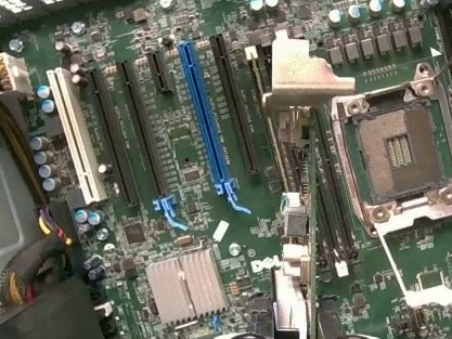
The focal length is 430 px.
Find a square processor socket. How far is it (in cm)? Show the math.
Location: (401, 158)
Opposite edges: (390, 109), (410, 196)
Apparent size = √((410 - 390)² + (196 - 109)²) = 89 px
True size ≈ 5.9 cm
Depth = focal length × true size / apparent size = 430 × 5.9 / 89 = 28.5 cm
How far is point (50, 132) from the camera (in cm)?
27.2
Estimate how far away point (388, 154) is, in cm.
27.7
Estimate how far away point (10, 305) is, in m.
0.215
